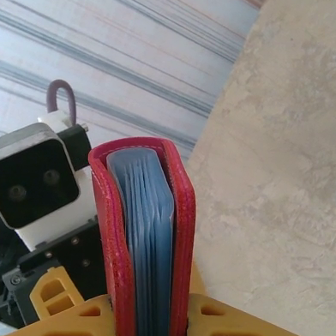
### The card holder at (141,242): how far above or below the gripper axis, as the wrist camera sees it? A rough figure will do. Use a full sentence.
The vertical component of the card holder at (141,242)'s offset from the gripper axis, in the wrist image, is 3 cm up.

